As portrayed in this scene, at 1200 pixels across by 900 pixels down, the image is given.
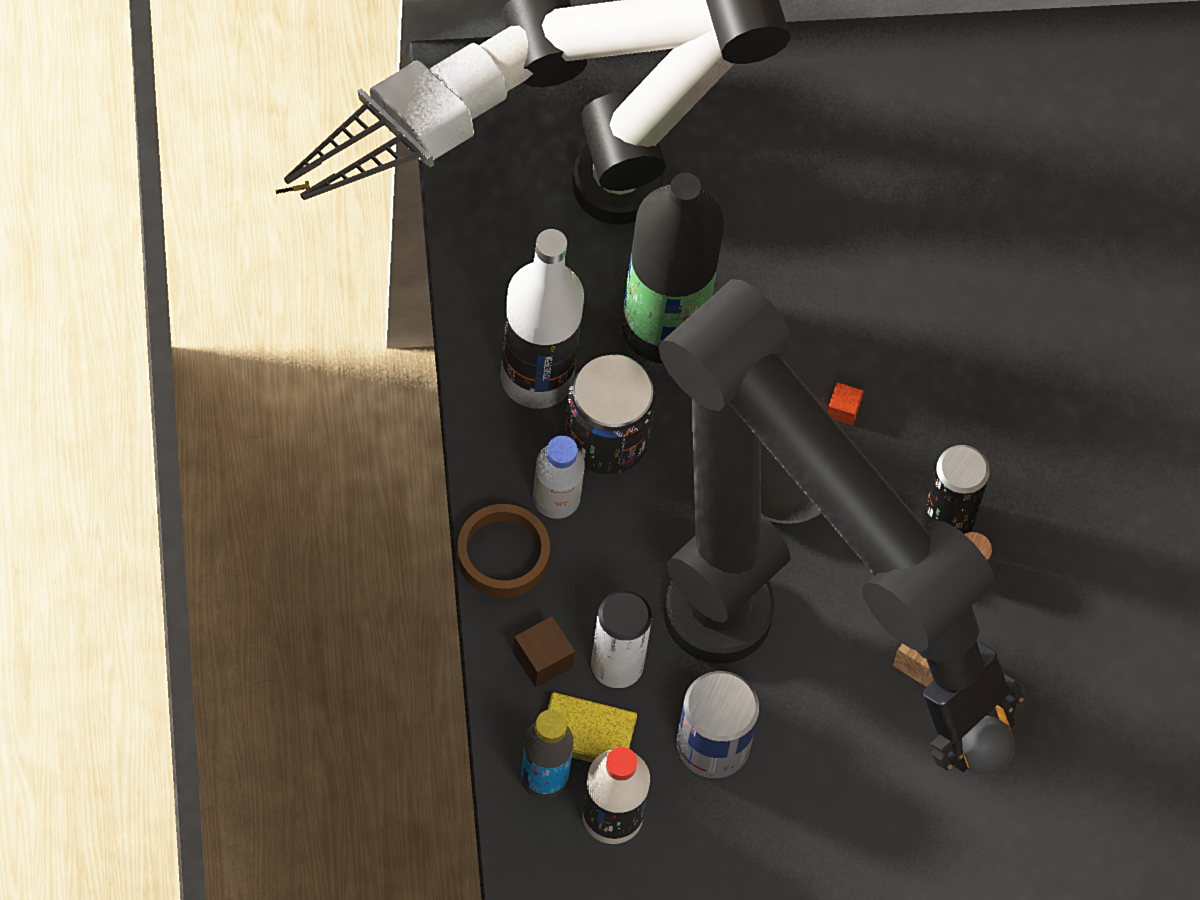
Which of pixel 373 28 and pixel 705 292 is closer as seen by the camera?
pixel 705 292

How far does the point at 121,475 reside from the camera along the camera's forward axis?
5973mm

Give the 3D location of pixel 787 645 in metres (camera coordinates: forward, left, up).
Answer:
(5.118, -0.189, -0.197)

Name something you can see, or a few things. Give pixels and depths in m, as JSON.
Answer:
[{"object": "ball", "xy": [988, 746], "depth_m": 4.799}]

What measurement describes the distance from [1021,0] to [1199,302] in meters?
0.389

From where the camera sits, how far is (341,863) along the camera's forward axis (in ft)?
18.986

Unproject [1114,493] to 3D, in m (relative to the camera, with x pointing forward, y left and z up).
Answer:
(5.209, -0.528, -0.045)

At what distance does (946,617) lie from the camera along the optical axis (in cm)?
463.9

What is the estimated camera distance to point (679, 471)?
519.1 cm

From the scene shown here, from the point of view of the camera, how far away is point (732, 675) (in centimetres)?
498.2

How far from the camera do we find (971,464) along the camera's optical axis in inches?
199.43

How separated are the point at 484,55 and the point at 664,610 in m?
0.598

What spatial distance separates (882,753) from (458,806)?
0.878 metres

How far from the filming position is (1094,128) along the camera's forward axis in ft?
17.673

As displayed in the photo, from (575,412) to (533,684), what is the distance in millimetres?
277

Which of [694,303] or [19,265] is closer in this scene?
[694,303]

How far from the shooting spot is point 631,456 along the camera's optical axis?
202.98 inches
